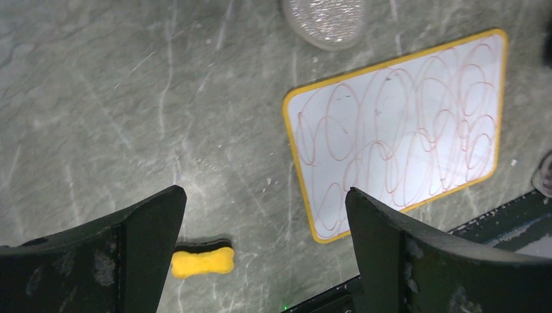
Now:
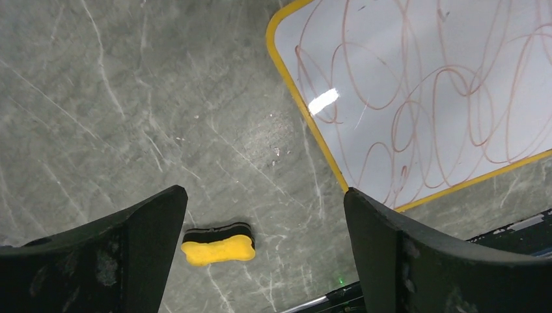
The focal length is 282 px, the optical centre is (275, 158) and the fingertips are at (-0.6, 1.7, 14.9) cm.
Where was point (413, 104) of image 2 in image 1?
[358, 160]
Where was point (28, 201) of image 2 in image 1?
[25, 200]
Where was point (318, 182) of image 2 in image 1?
[291, 209]
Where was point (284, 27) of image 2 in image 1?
[295, 100]
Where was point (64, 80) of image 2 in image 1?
[127, 100]
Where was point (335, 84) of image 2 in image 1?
[317, 140]
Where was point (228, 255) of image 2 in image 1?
[210, 267]
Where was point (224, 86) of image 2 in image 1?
[246, 128]
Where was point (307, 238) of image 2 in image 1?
[273, 257]
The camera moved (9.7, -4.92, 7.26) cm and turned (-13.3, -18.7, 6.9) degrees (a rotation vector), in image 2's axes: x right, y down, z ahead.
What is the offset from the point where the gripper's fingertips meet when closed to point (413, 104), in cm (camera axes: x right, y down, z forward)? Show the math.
Match in image 1: (358, 160)
Lens distortion: small
With the camera's turn undone = (358, 160) rotated by (13.3, 18.7, -6.9) degrees = (474, 69)
Shift in x = 474 − 413 = 61 px
Pixels from centre = 474 − 275 = 199 px
Depth = (focal length × move right − pixels from centre × move ahead) / shift = (282 × 9.7 − 199 × 7.26) / 61 = (2735.4 − 1444.74) / 61 = 1290.66 / 61 = 21.2 cm
Right of the camera ≈ 10.6 cm
Down from the camera ≈ -4.1 cm
From the fingertips = (right, down, depth) − fingertips = (10.6, -4.1, 21.2) − (-0.6, 1.7, 14.9) = (11.2, -5.8, 6.3) cm
Would closing now pinch that exact spot? no
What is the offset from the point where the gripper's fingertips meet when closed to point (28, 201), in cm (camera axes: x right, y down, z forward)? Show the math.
Match in image 1: (25, 200)
Lens distortion: small
With the camera's turn undone = (25, 200) rotated by (13.3, 18.7, -6.9) degrees = (160, 151)
Shift in x = 160 − 28 = 132 px
Pixels from centre = 160 − 275 = -115 px
Depth = (focal length × move right − pixels from centre × move ahead) / shift = (282 × 9.7 − (-115) × 7.26) / 132 = (2735.4 − (-834.9)) / 132 = 3570.3 / 132 = 27.0 cm
Right of the camera ≈ -24.0 cm
Down from the camera ≈ 4.2 cm
From the fingertips = (right, down, depth) − fingertips = (-24.0, 4.2, 27.0) − (-0.6, 1.7, 14.9) = (-23.4, 2.5, 12.1) cm
Would closing now pinch that exact spot? no
